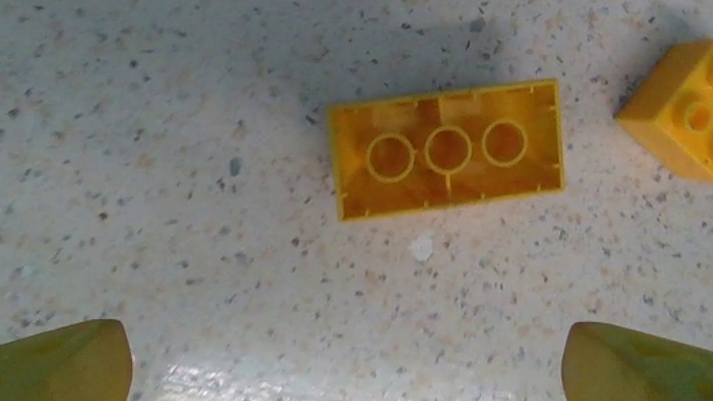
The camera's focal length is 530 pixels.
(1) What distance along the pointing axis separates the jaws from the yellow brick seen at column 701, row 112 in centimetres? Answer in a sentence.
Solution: Only counting the approach direction, the yellow brick seen at column 701, row 112 is forward of the fingertip plane by 7.6 centimeters.
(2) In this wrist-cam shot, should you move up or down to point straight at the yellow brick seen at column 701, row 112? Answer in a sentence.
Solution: Seen from the hand camera, aiming at the yellow brick seen at column 701, row 112 calls for a shift up.
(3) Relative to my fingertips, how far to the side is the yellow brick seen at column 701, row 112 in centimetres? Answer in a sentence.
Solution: The left/right displacement of the yellow brick seen at column 701, row 112 relative to the tool tip is 10.3 centimeters right.
